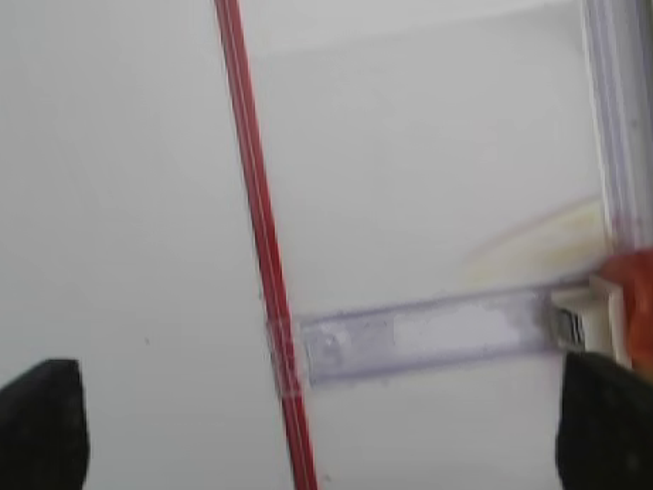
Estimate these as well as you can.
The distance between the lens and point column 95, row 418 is 35 cm.
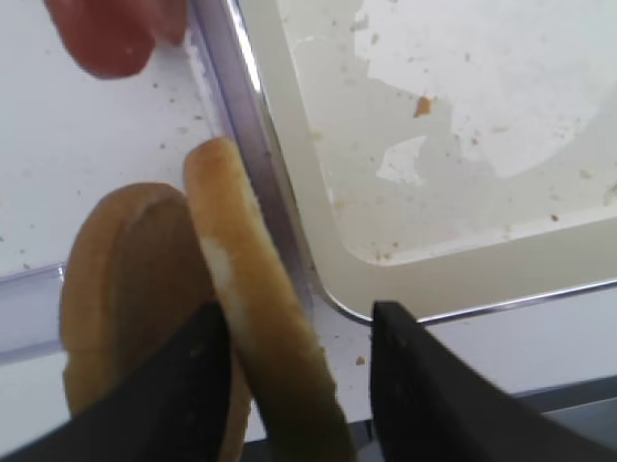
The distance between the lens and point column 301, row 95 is 17 cm.
